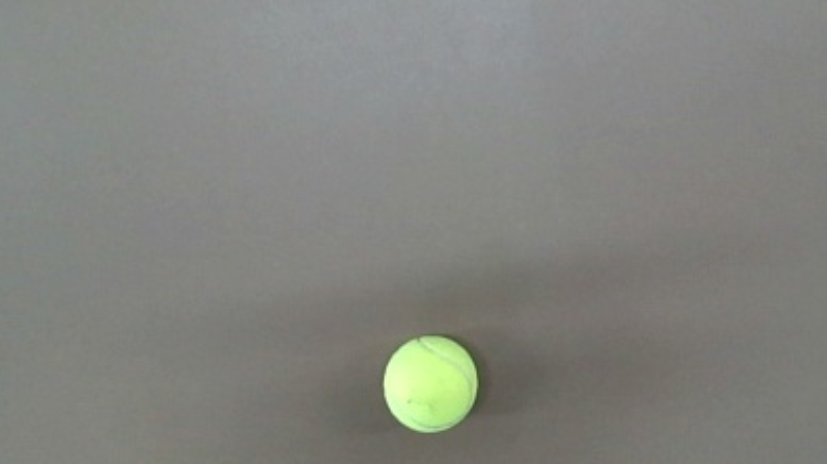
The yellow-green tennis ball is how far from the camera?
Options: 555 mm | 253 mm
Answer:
555 mm
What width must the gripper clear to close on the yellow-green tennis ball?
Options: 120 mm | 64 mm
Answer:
64 mm
